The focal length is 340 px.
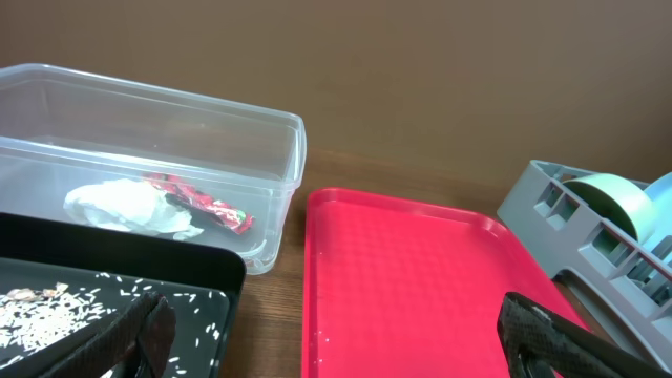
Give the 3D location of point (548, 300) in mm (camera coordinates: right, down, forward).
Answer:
(246, 128, 391)

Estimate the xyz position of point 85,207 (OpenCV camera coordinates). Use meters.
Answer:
(-0.217, 0.015, 0.292)

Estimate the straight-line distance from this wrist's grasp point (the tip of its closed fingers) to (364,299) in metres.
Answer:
0.249

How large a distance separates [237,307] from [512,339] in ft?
0.780

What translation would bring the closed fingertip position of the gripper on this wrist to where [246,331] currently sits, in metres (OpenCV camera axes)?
(-0.072, 0.080, 0.179)

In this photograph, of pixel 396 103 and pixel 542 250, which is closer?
pixel 542 250

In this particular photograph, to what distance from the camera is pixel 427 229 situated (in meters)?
0.469

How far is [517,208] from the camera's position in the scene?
0.527 metres

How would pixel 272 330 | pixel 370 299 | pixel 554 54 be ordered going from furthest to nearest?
1. pixel 554 54
2. pixel 370 299
3. pixel 272 330

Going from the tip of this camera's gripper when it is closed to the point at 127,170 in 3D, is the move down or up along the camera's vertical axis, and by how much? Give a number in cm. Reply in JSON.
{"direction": "up", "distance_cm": 4.9}

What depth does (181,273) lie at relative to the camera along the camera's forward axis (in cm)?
29.0

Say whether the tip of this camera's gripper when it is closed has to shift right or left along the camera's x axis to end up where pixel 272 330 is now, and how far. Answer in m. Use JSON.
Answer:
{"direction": "left", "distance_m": 0.052}

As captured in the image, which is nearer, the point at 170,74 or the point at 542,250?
the point at 542,250

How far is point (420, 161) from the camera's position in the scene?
0.658m

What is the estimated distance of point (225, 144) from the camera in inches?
17.38

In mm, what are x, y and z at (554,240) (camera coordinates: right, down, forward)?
(289, 67, 447)

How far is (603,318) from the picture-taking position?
38.3 cm

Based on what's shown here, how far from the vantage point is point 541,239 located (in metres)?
0.470

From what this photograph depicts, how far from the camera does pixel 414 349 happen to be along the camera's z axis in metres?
0.297

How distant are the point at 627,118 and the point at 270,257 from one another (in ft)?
2.380

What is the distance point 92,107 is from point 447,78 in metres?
0.522

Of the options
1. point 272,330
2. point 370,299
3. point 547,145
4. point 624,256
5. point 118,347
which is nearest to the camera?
point 118,347

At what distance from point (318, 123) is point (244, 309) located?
388 mm

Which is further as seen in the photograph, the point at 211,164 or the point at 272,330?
the point at 211,164

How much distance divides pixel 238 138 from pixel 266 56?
18.2 centimetres

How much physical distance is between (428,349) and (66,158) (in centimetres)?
33.0

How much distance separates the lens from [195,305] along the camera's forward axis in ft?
0.921
